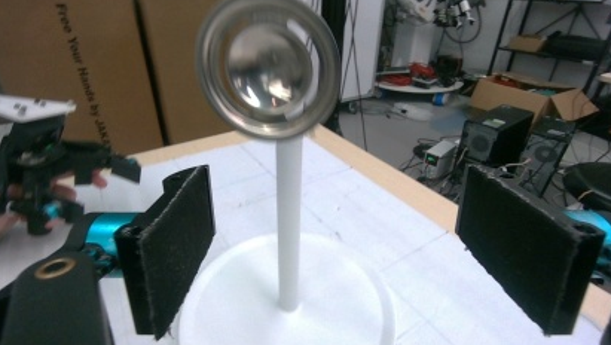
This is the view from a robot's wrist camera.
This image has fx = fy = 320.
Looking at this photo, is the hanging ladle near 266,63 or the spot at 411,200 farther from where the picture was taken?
spot at 411,200

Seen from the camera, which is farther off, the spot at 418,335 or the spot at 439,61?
spot at 439,61

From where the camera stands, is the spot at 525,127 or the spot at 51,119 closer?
spot at 51,119

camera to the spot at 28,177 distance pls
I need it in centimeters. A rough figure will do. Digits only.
32

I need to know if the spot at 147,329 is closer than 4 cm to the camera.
no

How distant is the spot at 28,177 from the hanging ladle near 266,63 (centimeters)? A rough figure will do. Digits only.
30

